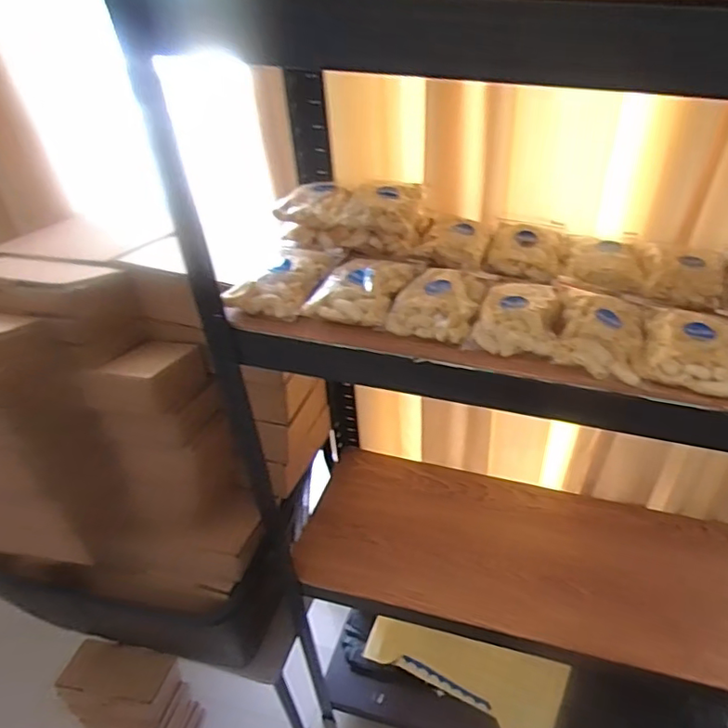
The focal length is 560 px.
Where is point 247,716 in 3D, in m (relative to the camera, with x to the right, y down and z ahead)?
(-0.253, 0.792, 1.275)

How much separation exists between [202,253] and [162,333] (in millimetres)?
308

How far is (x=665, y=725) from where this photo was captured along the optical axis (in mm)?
1052

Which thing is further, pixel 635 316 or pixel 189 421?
pixel 189 421

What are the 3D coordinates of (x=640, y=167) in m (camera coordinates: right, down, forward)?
(0.347, -0.244, 0.671)

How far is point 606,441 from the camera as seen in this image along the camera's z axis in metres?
0.925

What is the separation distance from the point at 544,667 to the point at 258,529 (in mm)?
770

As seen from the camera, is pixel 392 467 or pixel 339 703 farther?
pixel 339 703

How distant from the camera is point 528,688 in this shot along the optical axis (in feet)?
3.837

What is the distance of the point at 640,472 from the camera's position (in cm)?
92.5

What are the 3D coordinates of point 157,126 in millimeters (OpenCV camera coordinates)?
(-162, -190, 481)

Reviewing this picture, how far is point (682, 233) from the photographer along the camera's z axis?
2.170ft

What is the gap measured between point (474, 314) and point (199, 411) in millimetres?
415

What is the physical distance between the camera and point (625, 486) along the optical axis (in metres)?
0.957

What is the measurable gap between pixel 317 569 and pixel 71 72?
879 millimetres

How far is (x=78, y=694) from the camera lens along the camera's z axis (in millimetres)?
1117

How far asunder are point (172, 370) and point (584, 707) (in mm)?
1068

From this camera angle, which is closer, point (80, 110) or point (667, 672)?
point (667, 672)

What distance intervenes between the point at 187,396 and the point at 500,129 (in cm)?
51.3

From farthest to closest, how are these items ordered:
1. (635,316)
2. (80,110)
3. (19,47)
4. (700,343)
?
(80,110) → (19,47) → (635,316) → (700,343)

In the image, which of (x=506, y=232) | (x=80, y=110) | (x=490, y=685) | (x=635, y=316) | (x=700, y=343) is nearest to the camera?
(x=700, y=343)

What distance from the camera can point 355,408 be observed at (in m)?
1.050

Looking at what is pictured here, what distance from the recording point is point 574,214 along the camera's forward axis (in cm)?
72.8
